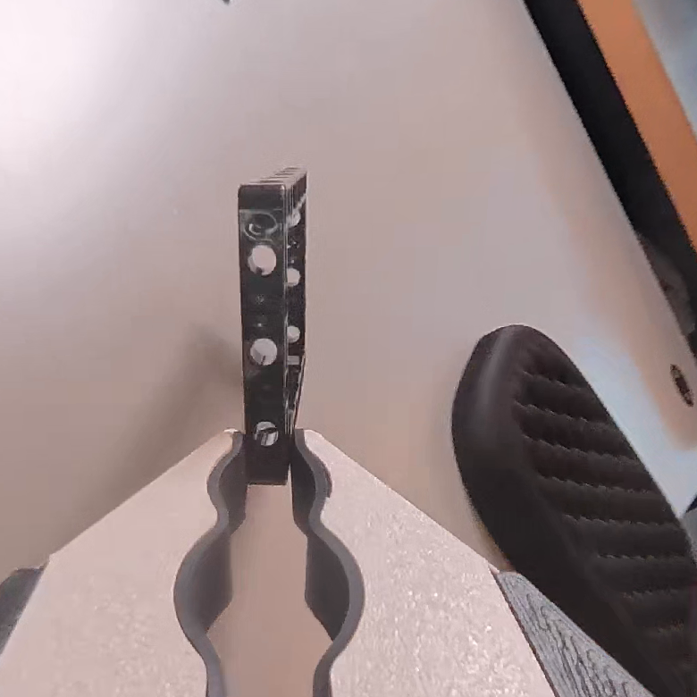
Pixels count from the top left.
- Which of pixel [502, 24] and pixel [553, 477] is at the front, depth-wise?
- Pixel [553, 477].
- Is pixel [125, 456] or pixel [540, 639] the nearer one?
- Pixel [540, 639].
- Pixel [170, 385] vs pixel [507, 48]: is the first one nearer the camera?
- Yes.
